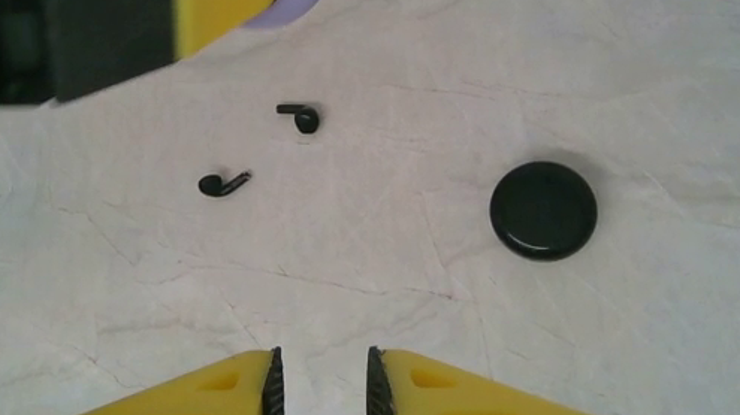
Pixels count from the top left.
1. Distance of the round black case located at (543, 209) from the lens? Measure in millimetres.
281 mm
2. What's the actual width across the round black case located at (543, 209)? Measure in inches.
1.9 in
